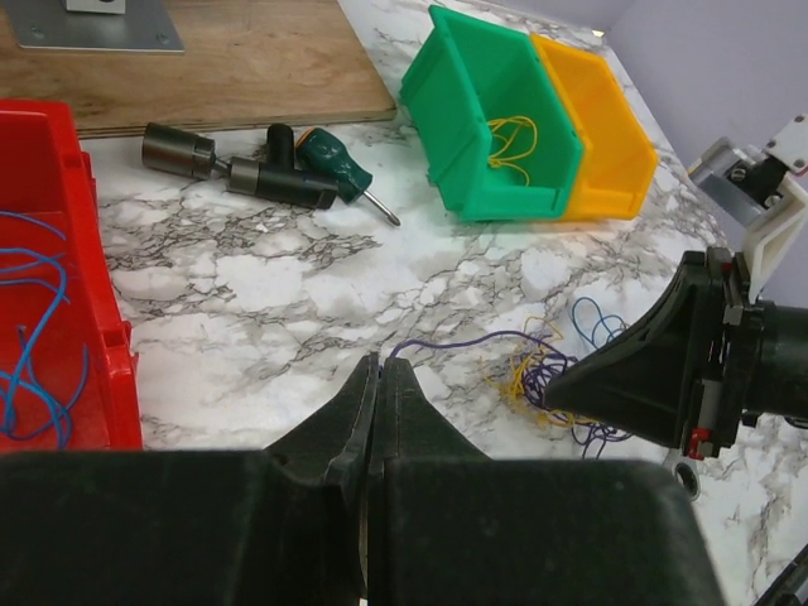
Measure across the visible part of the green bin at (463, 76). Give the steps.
Actual size: about 13.6 cm
Edges: (424, 147), (551, 84)
Size in the image = sqrt((551 - 424)^2 + (147 - 84)^2) = 142 px
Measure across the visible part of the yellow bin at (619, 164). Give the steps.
Actual size: about 18.2 cm
Edges: (586, 52), (614, 218)
Size in the image = sqrt((614 - 586)^2 + (218 - 52)^2) = 168 px
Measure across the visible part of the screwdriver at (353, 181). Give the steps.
Actual size: about 9.8 cm
Edges: (303, 135), (400, 224)
Size in the image = sqrt((400 - 303)^2 + (224 - 135)^2) = 132 px
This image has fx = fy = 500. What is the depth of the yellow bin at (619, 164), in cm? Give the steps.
Depth = focal length * actual size / size in the image = 500 * 18.2 / 168 = 54.2 cm
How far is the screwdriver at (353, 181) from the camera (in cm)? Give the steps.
Depth = focal length * actual size / size in the image = 500 * 9.8 / 132 = 37.1 cm
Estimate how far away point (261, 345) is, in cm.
31.0
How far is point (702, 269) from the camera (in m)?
0.252
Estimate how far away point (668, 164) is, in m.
0.694
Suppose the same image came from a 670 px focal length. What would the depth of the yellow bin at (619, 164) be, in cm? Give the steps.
Depth = focal length * actual size / size in the image = 670 * 18.2 / 168 = 72.6 cm
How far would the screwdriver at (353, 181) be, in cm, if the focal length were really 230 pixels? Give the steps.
Depth = focal length * actual size / size in the image = 230 * 9.8 / 132 = 17.1 cm
